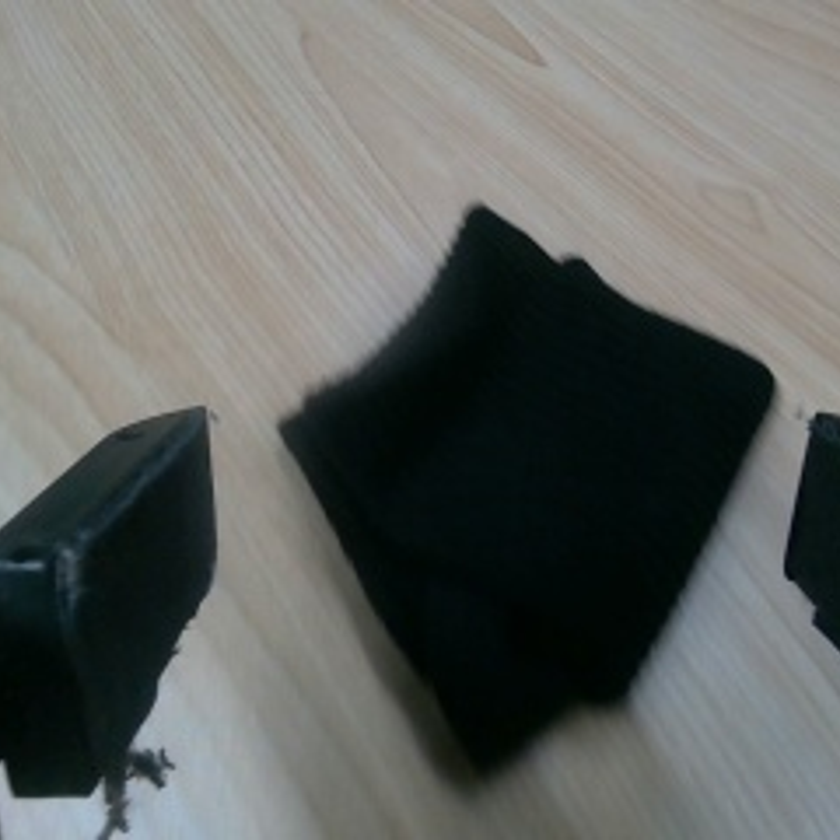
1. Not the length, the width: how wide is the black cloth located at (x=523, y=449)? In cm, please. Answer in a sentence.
A grasp on the black cloth located at (x=523, y=449) requires a jaw opening of about 8.5 centimetres.
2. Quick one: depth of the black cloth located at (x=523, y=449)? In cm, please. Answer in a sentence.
The black cloth located at (x=523, y=449) is at a depth of 15.8 centimetres.
